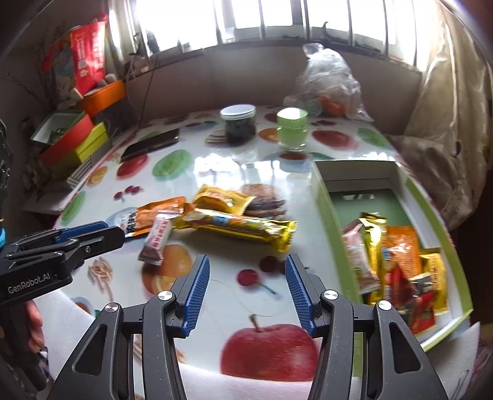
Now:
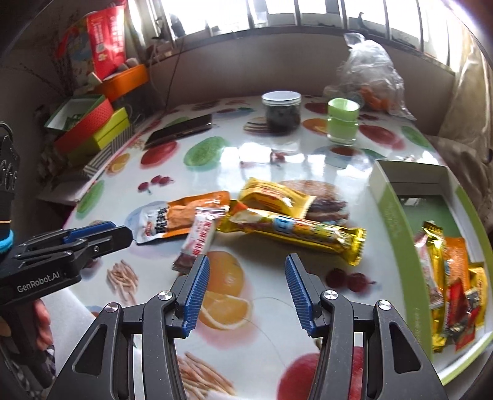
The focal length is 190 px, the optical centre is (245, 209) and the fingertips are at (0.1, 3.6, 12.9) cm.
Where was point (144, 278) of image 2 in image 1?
[118, 269]
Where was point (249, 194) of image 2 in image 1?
[199, 198]
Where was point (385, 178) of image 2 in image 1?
[318, 176]
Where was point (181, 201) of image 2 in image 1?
[148, 206]
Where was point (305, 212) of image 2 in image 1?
[243, 210]
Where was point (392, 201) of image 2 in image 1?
[323, 196]
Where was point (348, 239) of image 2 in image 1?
[278, 230]
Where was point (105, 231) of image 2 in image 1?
[97, 231]
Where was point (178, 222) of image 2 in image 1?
[144, 223]
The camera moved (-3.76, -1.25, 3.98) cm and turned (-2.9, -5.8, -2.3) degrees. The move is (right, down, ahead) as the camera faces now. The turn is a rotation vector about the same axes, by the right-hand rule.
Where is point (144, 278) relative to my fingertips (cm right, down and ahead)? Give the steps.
In image 1: (118, 269)
Lens distortion: too large to triangulate
Depth ≈ 17.3 cm
Right of the camera ≈ -10.8 cm
Down from the camera ≈ 7.4 cm
Offset = (right, down, depth) − fingertips = (-10.8, 7.4, 17.3) − (0.1, 3.6, 12.9) = (-10.9, 3.8, 4.4) cm
If I closed now, would that point be between the fingertips? no
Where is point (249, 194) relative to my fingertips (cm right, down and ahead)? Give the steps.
In image 1: (199, 198)
Lens distortion: small
Corrected for the turn = (199, 198) rotated by (2.9, 5.8, 2.3) degrees = (219, 187)
Parallax in x = 219 − 249 = -30 px
Pixels from centre = 219 − 245 = -26 px
Depth = (focal length × move right − pixels from centre × move ahead) ÷ parallax = (190 × (-3.76) − (-26) × 3.98) ÷ (-30) = (-714.4 − (-103.48)) ÷ (-30) = -610.92 ÷ (-30) = 20.4 cm
Right of the camera = (x − centre x) × depth ÷ focal length = (249 − 245) × 20.4 ÷ 190 = 0.4 cm
Down from the camera = (y − centre y) × depth ÷ focal length = (194 − 209) × 20.4 ÷ 190 = -1.6 cm
Offset = (right, down, depth) − fingertips = (0.4, -1.6, 20.4) − (0.1, 3.6, 12.9) = (0.3, -5.2, 7.5) cm
If I closed now, would that point be between the fingertips? no
